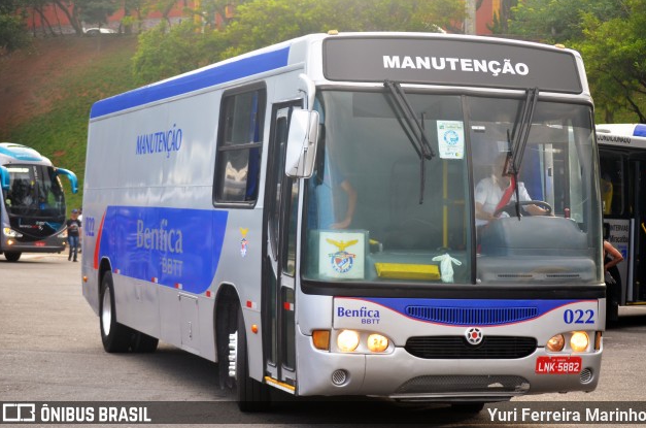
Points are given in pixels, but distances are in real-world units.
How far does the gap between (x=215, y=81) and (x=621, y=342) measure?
27.9 ft

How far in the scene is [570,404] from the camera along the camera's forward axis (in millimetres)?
11558

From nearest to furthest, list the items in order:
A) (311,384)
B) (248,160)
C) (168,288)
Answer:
(311,384)
(248,160)
(168,288)

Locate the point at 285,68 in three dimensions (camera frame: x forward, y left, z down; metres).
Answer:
(9.85, 0.28, -1.11)

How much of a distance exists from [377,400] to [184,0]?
2749 inches

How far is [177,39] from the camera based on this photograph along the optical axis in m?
57.7

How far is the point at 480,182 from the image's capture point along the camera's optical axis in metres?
9.05

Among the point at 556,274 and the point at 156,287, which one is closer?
the point at 556,274

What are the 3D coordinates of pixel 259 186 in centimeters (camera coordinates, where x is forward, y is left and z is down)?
(1022, 51, -22)

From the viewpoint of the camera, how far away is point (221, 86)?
1152 cm

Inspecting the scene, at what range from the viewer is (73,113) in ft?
250

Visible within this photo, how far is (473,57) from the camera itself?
9.51 m

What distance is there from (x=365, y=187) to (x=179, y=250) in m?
3.80

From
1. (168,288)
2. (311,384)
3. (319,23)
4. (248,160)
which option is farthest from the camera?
(319,23)

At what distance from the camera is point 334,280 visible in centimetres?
882

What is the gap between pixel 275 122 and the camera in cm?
1006

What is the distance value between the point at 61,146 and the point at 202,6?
16271 millimetres

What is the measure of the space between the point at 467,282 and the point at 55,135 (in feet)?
220

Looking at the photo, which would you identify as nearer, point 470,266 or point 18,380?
point 470,266

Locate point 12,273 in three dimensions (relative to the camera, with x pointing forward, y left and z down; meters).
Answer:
(34.20, 8.22, 1.58)

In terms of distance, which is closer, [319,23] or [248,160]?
[248,160]

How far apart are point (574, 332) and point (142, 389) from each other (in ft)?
14.8

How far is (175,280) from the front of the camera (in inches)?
491
